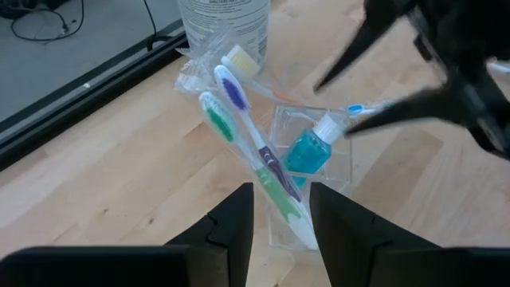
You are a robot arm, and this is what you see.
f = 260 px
How far forward must the end effector still travel before its fingertips draw level with the blue bottle at (307, 154)? -> ~13.2 centimeters
Should the end effector go left or right so it's aligned with the blue bottle at (307, 154)? -> right
